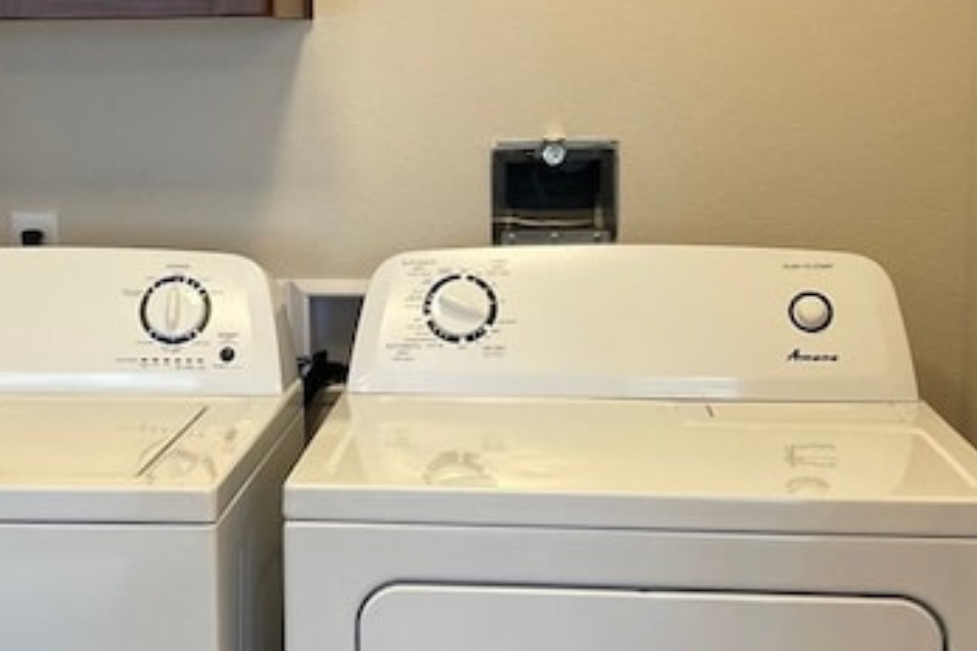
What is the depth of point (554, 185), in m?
2.410
